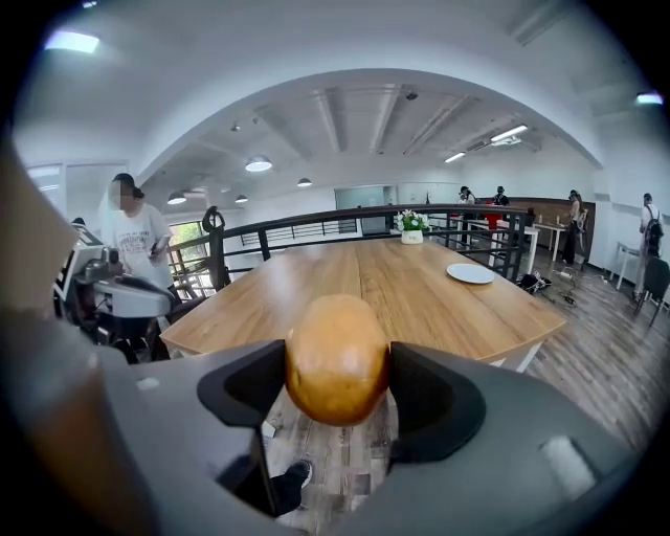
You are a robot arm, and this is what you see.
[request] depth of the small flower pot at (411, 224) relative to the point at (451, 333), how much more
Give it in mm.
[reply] about 559 mm
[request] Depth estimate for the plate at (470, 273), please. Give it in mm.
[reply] about 413 mm
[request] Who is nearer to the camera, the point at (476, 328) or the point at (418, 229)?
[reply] the point at (476, 328)
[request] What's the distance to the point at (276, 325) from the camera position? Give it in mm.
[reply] about 324 mm
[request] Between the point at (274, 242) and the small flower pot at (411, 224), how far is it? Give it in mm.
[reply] about 6989 mm
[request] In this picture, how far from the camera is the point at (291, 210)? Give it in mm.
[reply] about 6305 mm
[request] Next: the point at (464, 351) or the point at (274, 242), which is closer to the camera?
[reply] the point at (464, 351)
